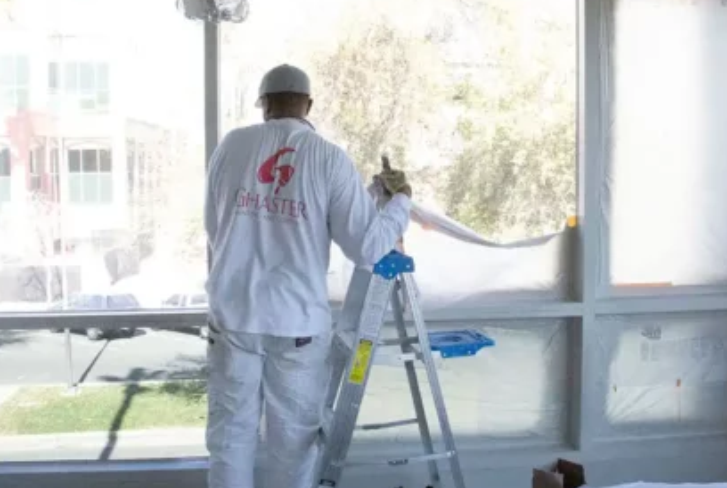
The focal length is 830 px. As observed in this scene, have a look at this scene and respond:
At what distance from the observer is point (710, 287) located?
335 cm

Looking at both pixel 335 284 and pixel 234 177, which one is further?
pixel 335 284

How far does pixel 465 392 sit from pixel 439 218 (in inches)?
29.1

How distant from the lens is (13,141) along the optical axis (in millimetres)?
3155

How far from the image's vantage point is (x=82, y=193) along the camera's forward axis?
3.18 meters

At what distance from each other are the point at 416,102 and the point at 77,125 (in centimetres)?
127

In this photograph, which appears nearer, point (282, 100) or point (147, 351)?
point (282, 100)

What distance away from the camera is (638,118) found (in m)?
3.24

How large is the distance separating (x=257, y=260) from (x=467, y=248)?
3.25ft

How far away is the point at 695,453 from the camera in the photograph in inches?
131

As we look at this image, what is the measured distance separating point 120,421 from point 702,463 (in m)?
2.32

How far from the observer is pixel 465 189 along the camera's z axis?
3.24 meters

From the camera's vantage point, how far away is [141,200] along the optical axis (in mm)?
3199

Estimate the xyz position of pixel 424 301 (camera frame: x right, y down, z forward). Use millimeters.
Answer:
(240, 224, 3235)

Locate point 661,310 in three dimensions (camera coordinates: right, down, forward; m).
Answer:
(1.20, 0.27, 3.28)

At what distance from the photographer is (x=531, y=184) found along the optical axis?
3.25 metres

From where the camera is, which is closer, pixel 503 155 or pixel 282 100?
pixel 282 100

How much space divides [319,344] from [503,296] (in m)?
0.95

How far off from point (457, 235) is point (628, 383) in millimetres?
959

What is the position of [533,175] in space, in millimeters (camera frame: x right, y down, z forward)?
(673, -271, 3252)

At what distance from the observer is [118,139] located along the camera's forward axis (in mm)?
3173
